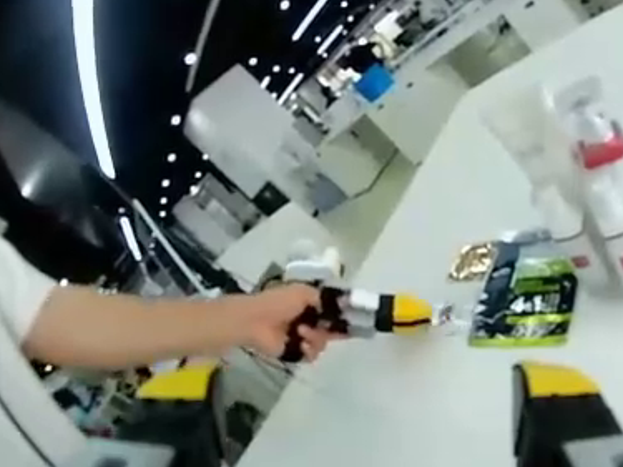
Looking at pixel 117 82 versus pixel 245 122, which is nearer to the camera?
pixel 117 82

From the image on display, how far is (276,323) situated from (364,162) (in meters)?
3.538

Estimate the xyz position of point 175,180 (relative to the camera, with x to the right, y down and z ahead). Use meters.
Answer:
(-2.328, -0.859, 5.538)

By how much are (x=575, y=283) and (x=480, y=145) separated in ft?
1.482

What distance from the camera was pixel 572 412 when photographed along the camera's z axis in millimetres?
64

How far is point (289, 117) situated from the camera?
4.414 m

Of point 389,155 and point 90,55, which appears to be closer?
point 90,55

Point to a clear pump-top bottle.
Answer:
[540,145]

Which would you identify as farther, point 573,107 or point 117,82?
point 117,82

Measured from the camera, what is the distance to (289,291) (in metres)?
0.402

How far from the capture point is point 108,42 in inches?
93.01

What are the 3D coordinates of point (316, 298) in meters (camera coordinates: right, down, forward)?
(0.005, 0.076, 0.407)

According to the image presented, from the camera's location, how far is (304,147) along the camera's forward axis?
4.081 meters

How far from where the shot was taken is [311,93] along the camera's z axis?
15.173ft

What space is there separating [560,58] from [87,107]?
10.055 feet

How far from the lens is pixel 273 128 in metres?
4.342

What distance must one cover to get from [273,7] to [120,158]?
293.0cm

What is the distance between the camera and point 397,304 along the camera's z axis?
0.389 m
